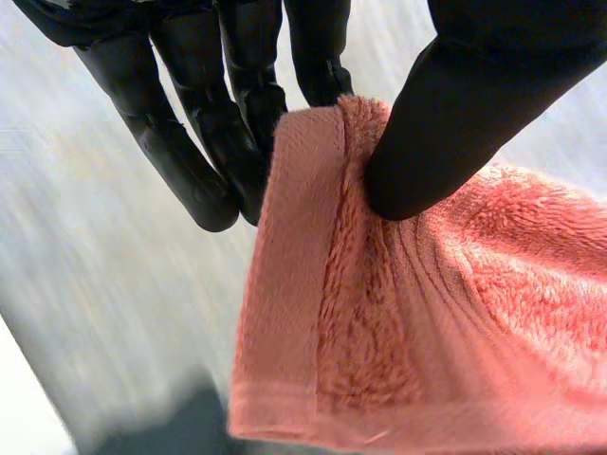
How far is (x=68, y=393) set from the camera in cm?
55.6

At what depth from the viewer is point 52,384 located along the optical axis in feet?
1.799

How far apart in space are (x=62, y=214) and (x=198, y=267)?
0.663 feet

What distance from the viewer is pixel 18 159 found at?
491 millimetres

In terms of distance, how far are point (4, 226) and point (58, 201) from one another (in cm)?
7.4

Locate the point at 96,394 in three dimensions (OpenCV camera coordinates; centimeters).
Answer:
(-31.9, 25.2, 56.5)

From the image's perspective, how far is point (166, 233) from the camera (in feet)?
1.832

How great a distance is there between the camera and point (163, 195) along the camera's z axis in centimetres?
55.0

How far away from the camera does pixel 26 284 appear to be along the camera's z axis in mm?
519

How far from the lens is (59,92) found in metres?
0.494

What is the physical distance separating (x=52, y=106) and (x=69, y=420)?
460mm

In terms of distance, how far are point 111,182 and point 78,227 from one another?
0.263 ft

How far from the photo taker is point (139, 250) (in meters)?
0.553

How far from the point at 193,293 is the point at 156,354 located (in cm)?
11.2

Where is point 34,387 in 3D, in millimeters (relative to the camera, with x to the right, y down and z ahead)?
(-389, 226, 533)

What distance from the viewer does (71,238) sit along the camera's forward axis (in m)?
0.526

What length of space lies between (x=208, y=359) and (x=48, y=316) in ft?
0.785

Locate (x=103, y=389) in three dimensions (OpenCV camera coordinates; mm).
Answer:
(-308, 244, 566)
